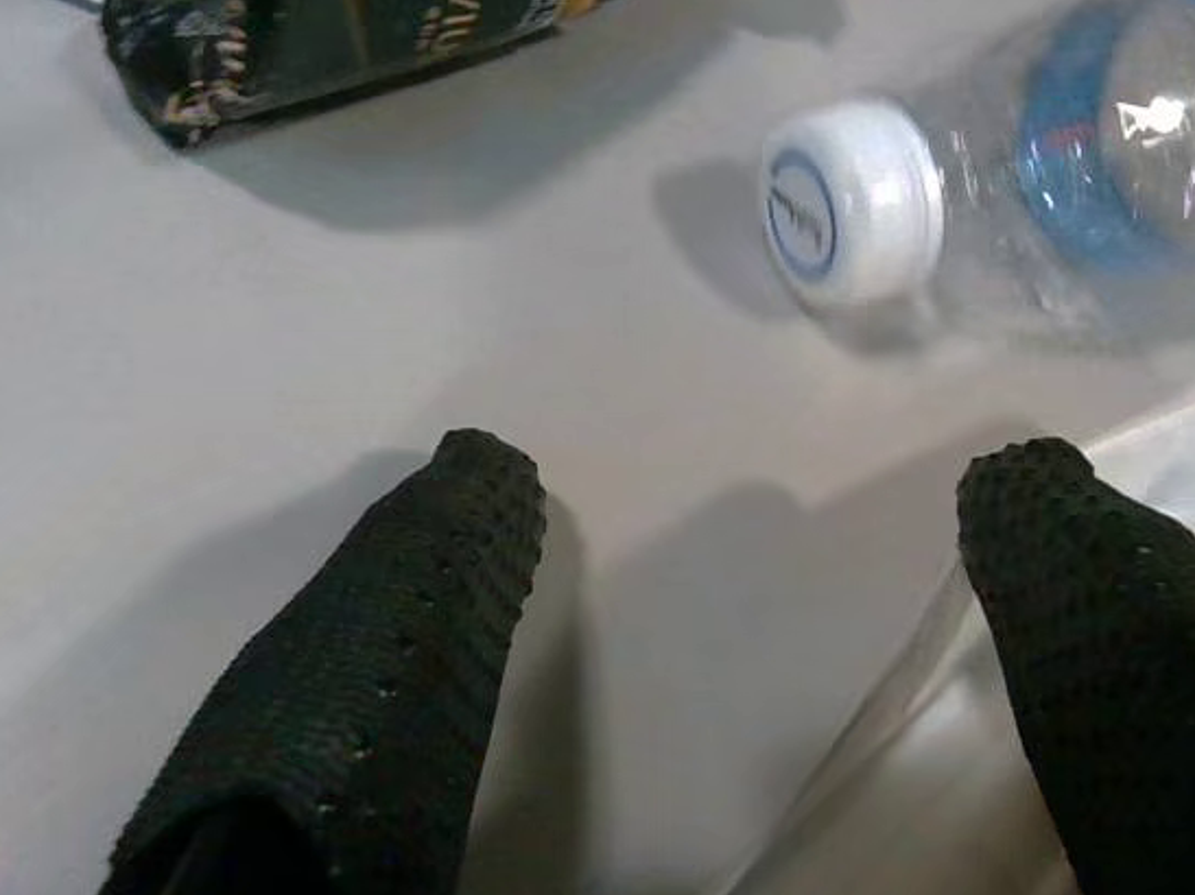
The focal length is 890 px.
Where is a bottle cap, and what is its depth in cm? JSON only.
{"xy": [850, 204], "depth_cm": 12.8}
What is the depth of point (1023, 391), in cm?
16.0
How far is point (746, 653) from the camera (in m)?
0.114
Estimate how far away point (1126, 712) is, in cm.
6.8
